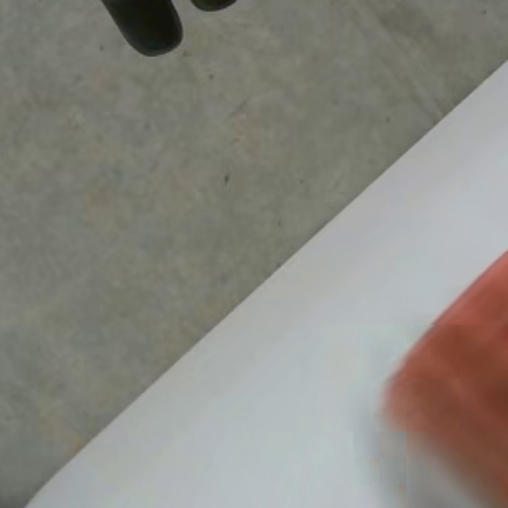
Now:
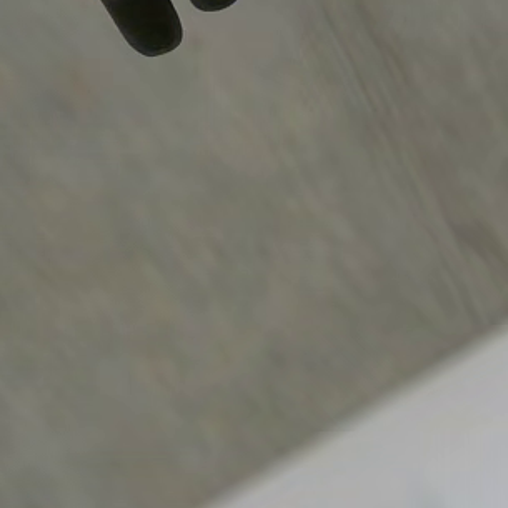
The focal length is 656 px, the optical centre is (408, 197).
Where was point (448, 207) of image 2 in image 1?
out of view
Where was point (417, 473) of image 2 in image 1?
[387, 234]
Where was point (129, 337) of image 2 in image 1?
[74, 187]
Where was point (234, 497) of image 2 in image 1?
[224, 319]
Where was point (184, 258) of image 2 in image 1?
[108, 97]
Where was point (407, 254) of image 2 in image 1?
[337, 50]
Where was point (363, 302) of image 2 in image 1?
[305, 107]
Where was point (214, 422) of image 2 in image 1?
[185, 254]
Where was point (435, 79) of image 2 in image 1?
out of view
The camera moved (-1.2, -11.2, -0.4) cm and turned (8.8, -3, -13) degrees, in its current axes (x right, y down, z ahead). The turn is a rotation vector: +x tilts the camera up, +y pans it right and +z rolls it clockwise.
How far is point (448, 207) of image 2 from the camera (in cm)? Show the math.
Same point in image 1: out of view, so can't triangulate
Depth by eye ≈ 68.3 cm
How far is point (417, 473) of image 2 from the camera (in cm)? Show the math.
Same point in image 1: (387, 234)
Lens distortion: small
With the camera's turn undone = (387, 234) rotated by (-8.8, 3, 13) degrees = (402, 334)
Parallax in y = 334 − 473 = -139 px
Pixels from centre = 334 − 197 = 137 px
Depth = (focal length × move down − pixels from centre × move ahead) ÷ parallax = (656 × (-11.2) − 137 × (-0.4)) ÷ (-139) = (-7347.2 − (-54.8)) ÷ (-139) = -7292.4 ÷ (-139) = 52.5 cm
